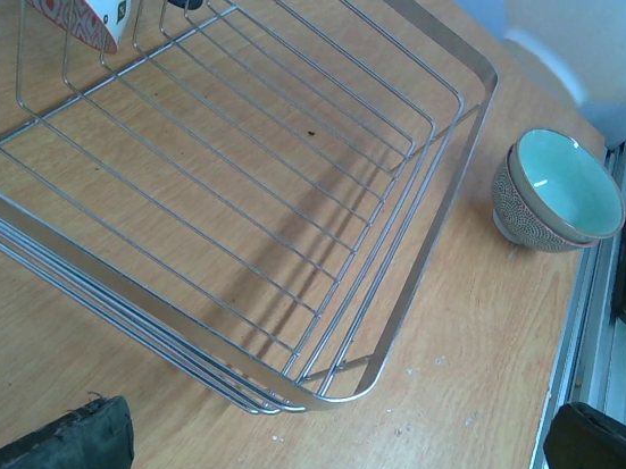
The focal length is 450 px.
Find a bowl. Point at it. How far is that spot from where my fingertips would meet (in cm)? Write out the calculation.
Where the fingertips would meet: pixel (339, 426), depth ≈ 9.5 cm
Bowl: pixel (560, 181), depth ≈ 43.2 cm
Forward = object depth − fingertip depth = 43.2 − 9.5 = 33.7 cm
Right of the fingertips ≈ 21.9 cm
Down from the fingertips ≈ -12.0 cm
Total distance = √(forward² + right² + down²) = √(33.7² + 21.9² + (-12.0)²) = 41.9 cm
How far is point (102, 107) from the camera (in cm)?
30.0
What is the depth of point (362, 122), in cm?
41.7
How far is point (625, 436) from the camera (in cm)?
7.3
